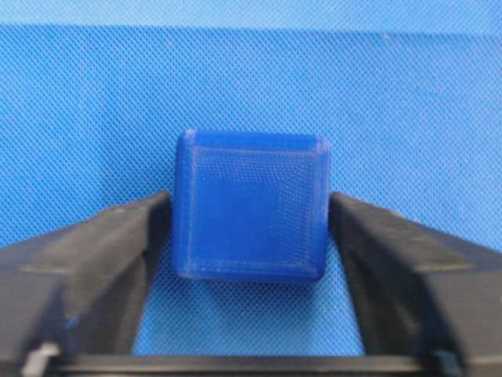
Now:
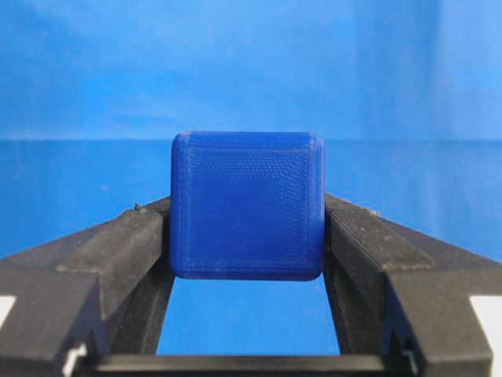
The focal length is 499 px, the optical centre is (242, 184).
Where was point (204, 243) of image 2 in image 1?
moved
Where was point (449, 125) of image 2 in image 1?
out of view
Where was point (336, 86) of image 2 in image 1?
out of view
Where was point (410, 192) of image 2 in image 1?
out of view
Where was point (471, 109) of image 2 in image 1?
out of view
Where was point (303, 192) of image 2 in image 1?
moved
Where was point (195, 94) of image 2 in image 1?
out of view
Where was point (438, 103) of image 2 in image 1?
out of view
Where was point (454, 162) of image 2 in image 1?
out of view
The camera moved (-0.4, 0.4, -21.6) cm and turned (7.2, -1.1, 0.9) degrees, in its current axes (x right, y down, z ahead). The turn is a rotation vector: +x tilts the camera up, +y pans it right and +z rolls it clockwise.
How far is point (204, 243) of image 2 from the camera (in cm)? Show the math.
In image 1: it moved, so can't triangulate
Estimated depth: about 13.4 cm
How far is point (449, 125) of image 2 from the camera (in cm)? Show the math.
In image 1: out of view, so can't triangulate
Estimated depth: about 39.7 cm
